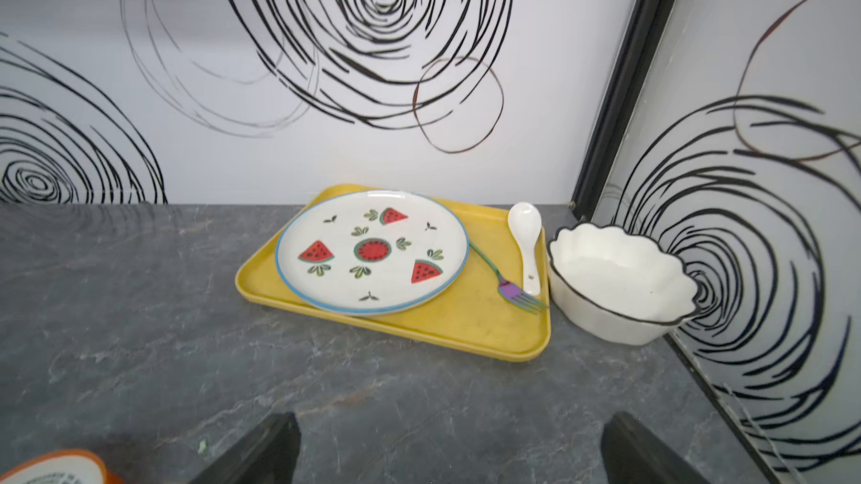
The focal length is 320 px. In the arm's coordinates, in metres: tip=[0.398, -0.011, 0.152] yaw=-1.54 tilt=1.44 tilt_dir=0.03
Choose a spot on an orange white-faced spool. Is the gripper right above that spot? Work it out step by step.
Orange white-faced spool: at (71, 476)
Spot straight below the gripper: below the picture
Offset right in the picture ≈ -0.207 m
Offset up in the picture ≈ 0.026 m
Picture right, in the arm's axes = (cos(yaw), sin(yaw)) = (cos(-1.54), sin(-1.54)) = (0.031, -1.000)
Picture up, in the arm's axes = (-sin(yaw), cos(yaw)) = (1.000, 0.031)
Move = offset right × picture right + offset up × picture up = -0.207 × (0.031, -1.000) + 0.026 × (1.000, 0.031) = (0.020, 0.208) m
Target = tip + move = (0.398, -0.011) + (0.020, 0.208) = (0.418, 0.197) m
Distance to move = √(0.020² + 0.208²) = 0.209 m
Lined up (within 0.02 m)? 0.209 ≥ 0.02, so no
